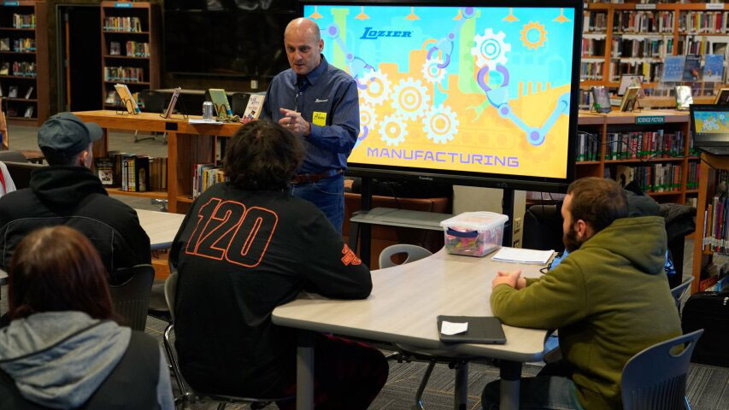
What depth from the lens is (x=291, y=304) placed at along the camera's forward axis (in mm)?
2557

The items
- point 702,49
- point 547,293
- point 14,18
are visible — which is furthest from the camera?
point 14,18

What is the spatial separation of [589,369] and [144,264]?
1579mm

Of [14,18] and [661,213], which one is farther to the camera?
[14,18]

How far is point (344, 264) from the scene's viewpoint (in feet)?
8.38

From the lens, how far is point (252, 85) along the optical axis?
13453 millimetres

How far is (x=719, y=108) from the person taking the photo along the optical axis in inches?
192

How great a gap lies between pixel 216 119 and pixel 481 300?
10.8 feet

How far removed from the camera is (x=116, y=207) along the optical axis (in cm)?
287

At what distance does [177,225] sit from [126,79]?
11.7 metres

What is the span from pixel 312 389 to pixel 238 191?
66cm

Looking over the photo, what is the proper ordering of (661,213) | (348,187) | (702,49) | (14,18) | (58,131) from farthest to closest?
(14,18), (702,49), (348,187), (661,213), (58,131)

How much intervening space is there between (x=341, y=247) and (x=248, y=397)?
539 mm

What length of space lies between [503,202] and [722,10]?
720 cm

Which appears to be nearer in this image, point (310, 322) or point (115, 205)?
point (310, 322)

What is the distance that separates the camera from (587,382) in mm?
2422

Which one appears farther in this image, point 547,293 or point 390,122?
point 390,122

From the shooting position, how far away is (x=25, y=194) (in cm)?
288

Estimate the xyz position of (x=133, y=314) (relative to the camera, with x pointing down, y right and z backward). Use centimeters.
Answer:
(39, -82, -293)

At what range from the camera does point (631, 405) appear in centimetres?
229

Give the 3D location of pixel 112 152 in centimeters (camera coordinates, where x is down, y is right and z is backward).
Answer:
(-40, -193, -630)

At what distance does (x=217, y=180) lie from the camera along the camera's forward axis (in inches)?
218

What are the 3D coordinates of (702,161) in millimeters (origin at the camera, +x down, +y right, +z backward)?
(-259, 1989, -4848)
